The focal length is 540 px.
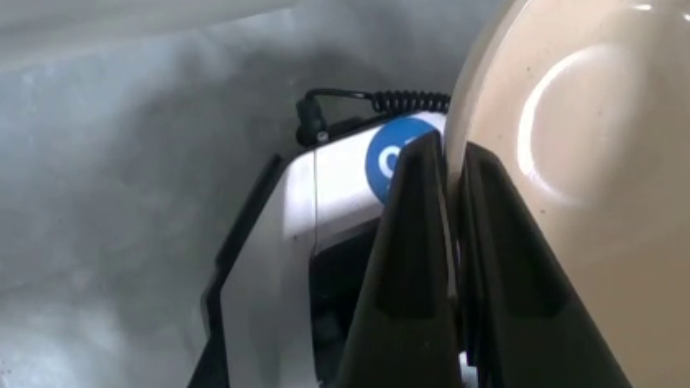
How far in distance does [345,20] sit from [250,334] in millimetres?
404

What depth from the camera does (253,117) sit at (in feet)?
2.173

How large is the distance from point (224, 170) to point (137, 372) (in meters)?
0.259

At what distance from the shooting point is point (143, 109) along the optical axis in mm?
613

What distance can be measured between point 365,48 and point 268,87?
14.2 centimetres

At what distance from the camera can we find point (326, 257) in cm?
51.1

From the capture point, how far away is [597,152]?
146mm

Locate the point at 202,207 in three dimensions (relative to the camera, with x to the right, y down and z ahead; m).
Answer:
(-0.165, 0.016, 0.653)

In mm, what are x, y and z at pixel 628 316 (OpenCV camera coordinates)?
(83, 36, 147)

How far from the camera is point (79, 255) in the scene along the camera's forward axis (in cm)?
61.7

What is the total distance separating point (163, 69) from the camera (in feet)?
2.004

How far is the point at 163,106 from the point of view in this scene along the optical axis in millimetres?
620

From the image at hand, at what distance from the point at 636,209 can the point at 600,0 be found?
0.214 ft

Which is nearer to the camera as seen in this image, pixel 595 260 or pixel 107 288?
pixel 595 260

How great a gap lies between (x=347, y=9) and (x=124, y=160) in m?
0.323

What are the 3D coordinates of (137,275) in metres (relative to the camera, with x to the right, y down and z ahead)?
(-0.235, 0.093, 0.643)

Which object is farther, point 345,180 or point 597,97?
point 345,180

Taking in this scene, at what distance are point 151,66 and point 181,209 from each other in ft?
0.537

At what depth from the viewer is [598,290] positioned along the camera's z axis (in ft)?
0.492

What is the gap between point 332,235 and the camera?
1.673ft
